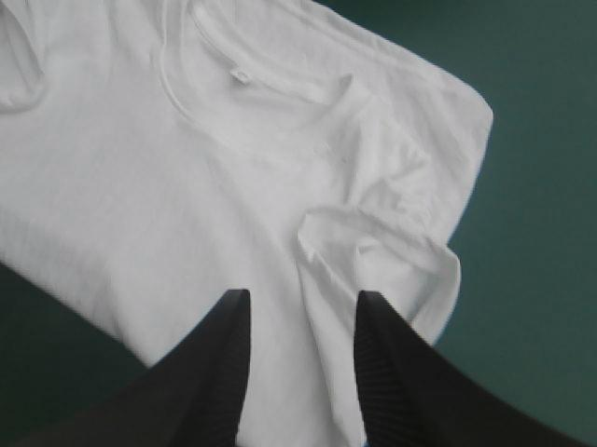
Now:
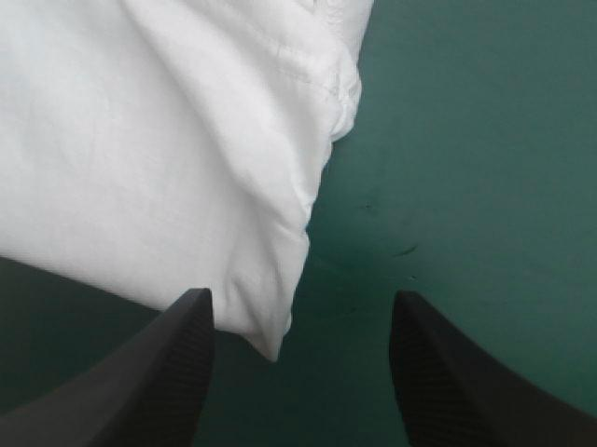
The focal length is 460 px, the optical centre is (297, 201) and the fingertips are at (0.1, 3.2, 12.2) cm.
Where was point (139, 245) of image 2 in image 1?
[260, 415]
